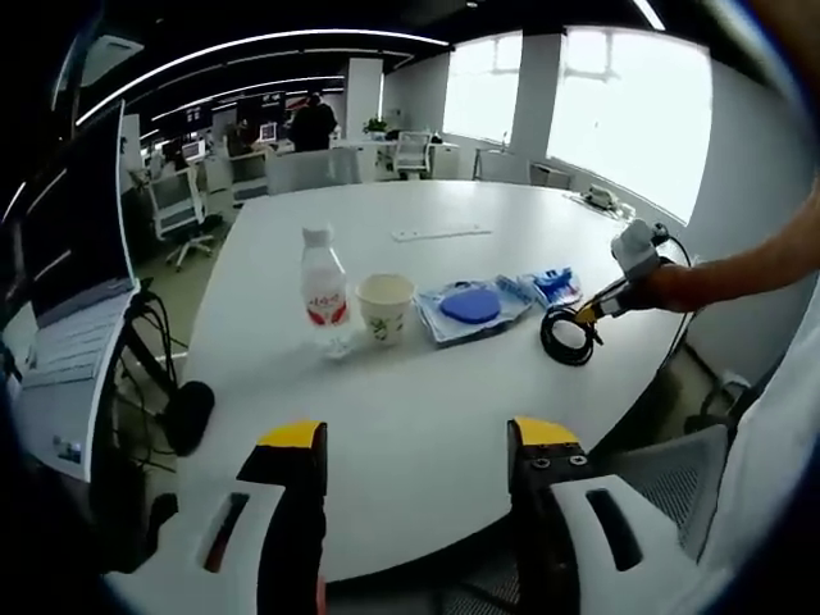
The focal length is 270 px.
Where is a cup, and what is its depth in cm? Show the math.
Location: (386, 294)
Edges: (372, 336), (390, 274)
Apparent size = √((390 - 372)² + (336 - 274)²) = 65 px
Physical size ≈ 8.6 cm
Depth = focal length · physical size / apparent size = 270 · 8.6 / 65 = 35.7 cm
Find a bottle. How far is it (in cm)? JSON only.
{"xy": [323, 274], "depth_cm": 26.8}
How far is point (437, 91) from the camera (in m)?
3.795
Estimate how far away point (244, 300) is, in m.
0.415
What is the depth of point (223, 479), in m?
0.185
